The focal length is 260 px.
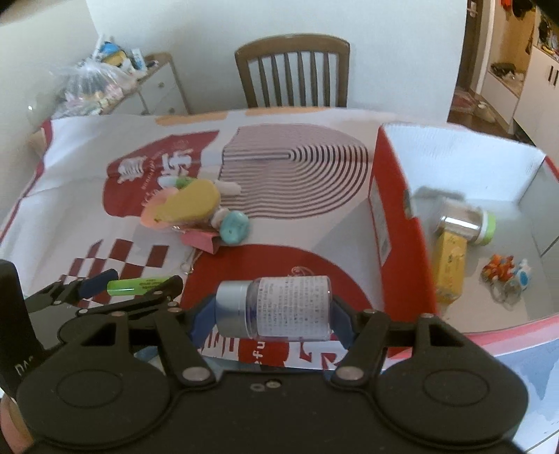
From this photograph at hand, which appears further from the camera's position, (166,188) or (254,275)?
(166,188)

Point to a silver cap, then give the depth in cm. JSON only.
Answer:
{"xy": [233, 309], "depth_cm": 12.3}

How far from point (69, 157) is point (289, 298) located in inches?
29.73

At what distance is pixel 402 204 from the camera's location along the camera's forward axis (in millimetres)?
191

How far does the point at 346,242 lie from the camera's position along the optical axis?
0.286 meters

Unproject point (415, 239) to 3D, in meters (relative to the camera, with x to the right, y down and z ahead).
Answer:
(0.100, 0.001, 0.164)

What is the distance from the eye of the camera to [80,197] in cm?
41.4

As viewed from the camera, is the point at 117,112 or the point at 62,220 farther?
the point at 117,112

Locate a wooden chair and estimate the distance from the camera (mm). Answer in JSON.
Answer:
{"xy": [292, 44], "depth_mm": 805}

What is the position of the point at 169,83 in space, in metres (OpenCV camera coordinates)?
(-0.458, -0.682, 0.925)

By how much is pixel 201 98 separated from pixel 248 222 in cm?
106.7

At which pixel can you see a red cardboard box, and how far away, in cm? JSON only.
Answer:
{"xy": [398, 224], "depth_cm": 20.1}

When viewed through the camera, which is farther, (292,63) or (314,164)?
(292,63)

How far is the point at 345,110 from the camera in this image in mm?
441

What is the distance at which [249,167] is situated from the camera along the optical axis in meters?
0.370

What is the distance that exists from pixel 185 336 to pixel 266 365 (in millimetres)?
174

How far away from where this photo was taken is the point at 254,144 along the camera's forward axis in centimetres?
39.7

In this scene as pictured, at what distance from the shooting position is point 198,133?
456 mm

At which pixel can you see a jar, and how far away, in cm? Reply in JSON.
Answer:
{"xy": [465, 224], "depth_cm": 23.4}

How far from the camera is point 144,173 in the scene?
40.9cm

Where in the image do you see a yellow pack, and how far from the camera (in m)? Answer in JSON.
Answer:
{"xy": [449, 265], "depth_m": 0.217}

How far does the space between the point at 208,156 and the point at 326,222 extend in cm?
21.5
